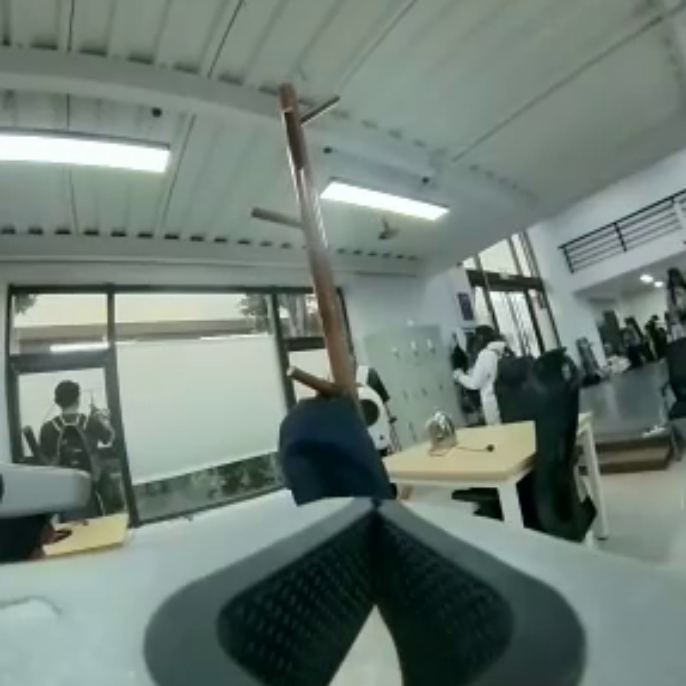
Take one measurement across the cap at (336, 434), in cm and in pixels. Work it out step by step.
True span ≈ 10.8 cm
Edge pixels: (279, 436), (368, 434)
Apparent span = √((368 - 279)² + (436 - 434)²) = 89 px
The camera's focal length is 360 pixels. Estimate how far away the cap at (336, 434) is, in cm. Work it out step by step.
Distance from the camera = focal length × true span / apparent span = 360 × 10.8 / 89 = 43.7 cm
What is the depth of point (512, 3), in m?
1.473
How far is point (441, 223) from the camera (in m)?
4.060
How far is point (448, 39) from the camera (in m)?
1.674
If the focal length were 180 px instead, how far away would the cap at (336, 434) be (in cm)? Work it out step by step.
Distance from the camera = focal length × true span / apparent span = 180 × 10.8 / 89 = 21.8 cm
